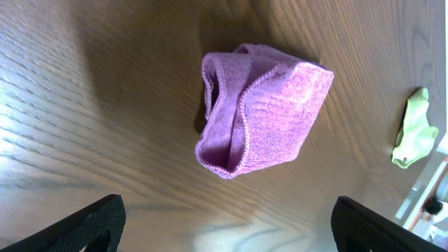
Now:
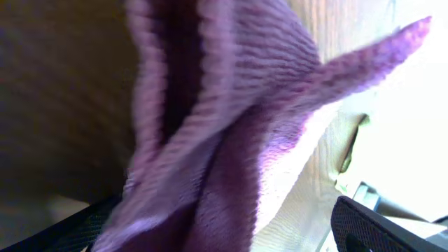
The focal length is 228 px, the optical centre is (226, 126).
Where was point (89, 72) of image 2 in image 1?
[188, 88]
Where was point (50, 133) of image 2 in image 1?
[177, 111]
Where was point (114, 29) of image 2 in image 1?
[194, 71]
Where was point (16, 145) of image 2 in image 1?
[169, 115]
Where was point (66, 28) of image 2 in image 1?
[180, 75]
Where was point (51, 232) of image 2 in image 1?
on the gripper
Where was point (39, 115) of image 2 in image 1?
[174, 105]
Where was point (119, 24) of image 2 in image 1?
[196, 69]
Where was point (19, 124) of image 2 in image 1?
[170, 108]
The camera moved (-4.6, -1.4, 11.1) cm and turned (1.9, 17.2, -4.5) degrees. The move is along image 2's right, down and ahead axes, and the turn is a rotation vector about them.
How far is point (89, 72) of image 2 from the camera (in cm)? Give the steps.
Same point in image 1: (188, 88)
Lens distortion: small
Corrected for the turn = (188, 88) rotated by (-1.9, -17.2, 4.5) degrees = (115, 86)
Disparity in x = 115 − 89 = 26 px
Pixels from centre = 115 − 226 = -111 px
Depth = (focal length × move right − pixels from centre × move ahead) ÷ disparity = (228 × (-4.6) − (-111) × 11.1) ÷ 26 = (-1048.8 − (-1232.1)) ÷ 26 = 183.3 ÷ 26 = 7.1 cm
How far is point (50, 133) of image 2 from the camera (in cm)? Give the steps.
Same point in image 1: (177, 111)
Lens distortion: small
Corrected for the turn = (177, 111) rotated by (-1.9, -17.2, 4.5) degrees = (99, 110)
Disparity in x = 99 − 50 = 49 px
Pixels from centre = 99 − 226 = -127 px
Depth = (focal length × move right − pixels from centre × move ahead) ÷ disparity = (228 × (-4.6) − (-127) × 11.1) ÷ 49 = (-1048.8 − (-1409.7)) ÷ 49 = 360.9 ÷ 49 = 7.4 cm
